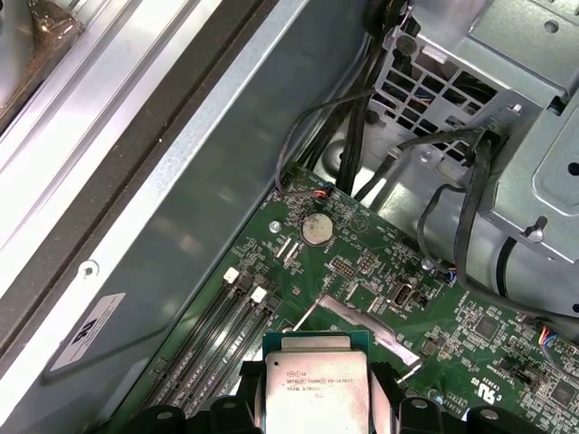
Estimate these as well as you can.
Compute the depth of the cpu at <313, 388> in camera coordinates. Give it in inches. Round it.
approx. 6 in
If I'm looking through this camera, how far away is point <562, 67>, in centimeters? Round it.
approx. 16 cm
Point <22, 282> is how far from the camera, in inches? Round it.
approx. 3 in
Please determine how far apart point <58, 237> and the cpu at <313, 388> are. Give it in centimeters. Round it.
approx. 11 cm
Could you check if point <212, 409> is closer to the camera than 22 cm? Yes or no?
yes
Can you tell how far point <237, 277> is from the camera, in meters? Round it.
approx. 0.22 m
